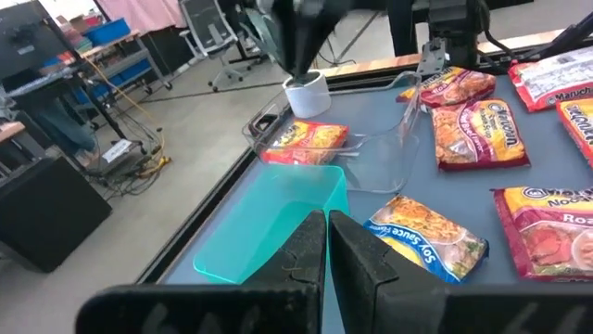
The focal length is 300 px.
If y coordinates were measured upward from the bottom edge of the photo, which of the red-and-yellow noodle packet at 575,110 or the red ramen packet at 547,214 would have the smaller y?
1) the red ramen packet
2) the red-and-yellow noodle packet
1) the red ramen packet

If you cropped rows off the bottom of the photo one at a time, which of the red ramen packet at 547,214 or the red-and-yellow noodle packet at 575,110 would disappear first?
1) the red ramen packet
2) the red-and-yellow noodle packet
1) the red ramen packet

